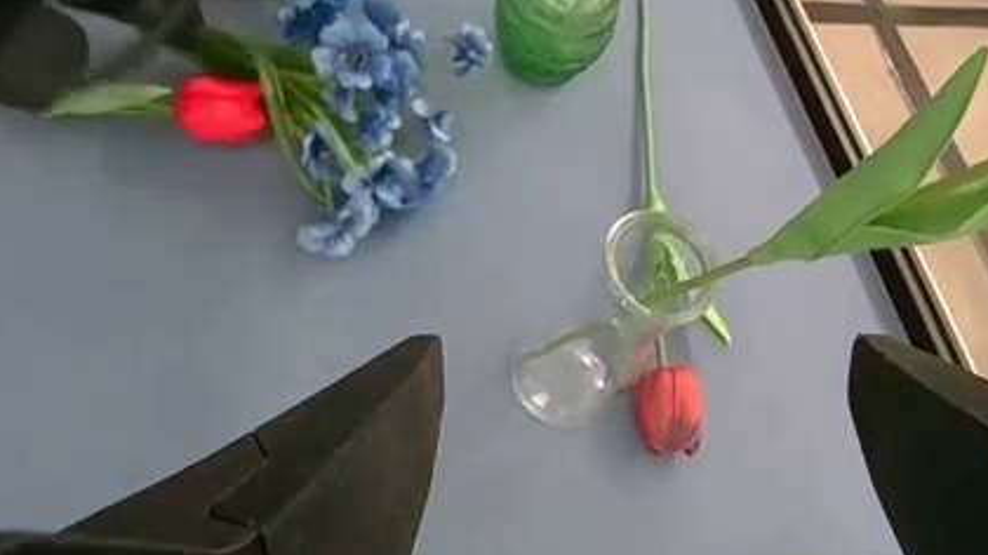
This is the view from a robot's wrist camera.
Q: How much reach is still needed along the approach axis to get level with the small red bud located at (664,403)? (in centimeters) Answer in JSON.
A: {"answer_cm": 24.2}
